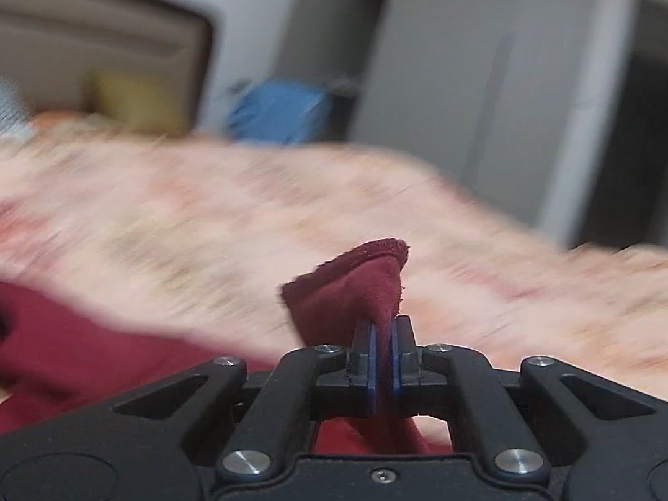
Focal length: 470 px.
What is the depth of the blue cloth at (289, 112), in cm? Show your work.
Physical span ≈ 56.4 cm
Edge pixels: (234, 108), (328, 115)
Apparent span = √((328 − 234)² + (115 − 108)²) = 94 px
Depth = focal length × physical span ÷ apparent span = 470 × 56.4 ÷ 94 = 282.0 cm
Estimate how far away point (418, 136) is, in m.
2.818
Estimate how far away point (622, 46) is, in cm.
232.2
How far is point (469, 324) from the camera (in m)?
0.569
